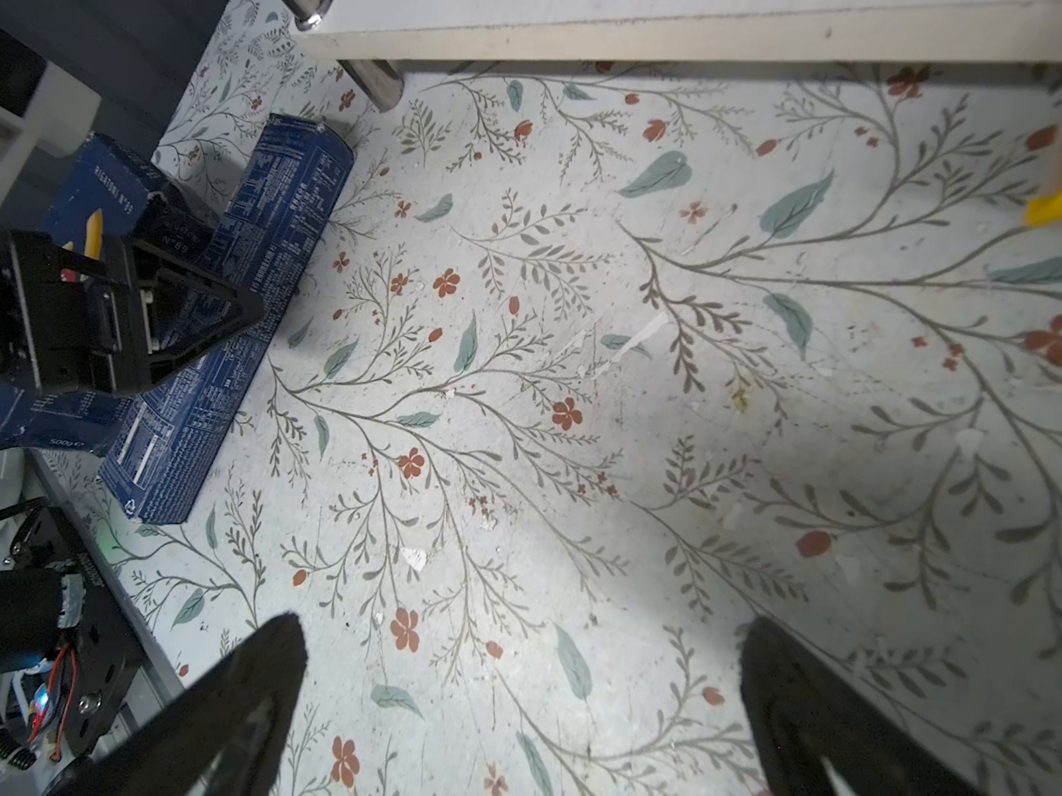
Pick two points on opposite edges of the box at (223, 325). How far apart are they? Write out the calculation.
Real span ≈ 26.4 cm
Edges: (132, 516), (321, 123)
Span in the image = √((321 - 132)² + (516 - 123)²) = 436 px
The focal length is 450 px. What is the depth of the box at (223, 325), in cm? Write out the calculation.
Depth = focal length × real span / span in the image = 450 × 26.4 / 436 = 27.2 cm
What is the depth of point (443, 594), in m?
0.209
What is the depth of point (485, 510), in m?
0.210
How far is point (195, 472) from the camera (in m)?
0.297
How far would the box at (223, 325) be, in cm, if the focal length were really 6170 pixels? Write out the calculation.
Depth = focal length × real span / span in the image = 6170 × 26.4 / 436 = 373.6 cm
